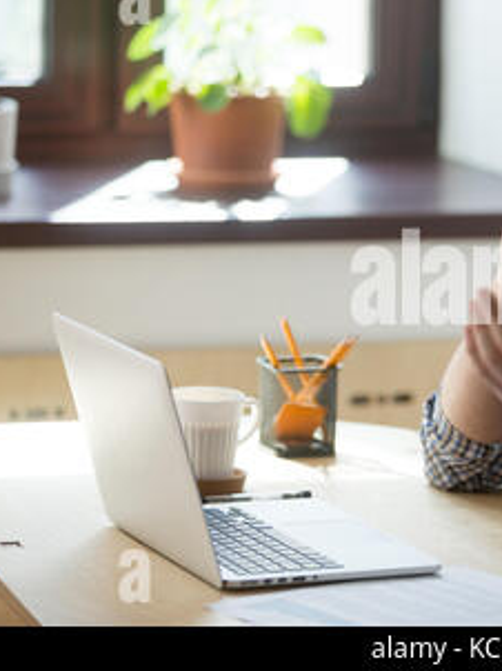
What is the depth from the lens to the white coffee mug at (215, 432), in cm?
237.2
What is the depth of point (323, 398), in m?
2.527
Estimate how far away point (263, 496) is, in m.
2.331
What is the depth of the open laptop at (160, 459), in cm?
217.0
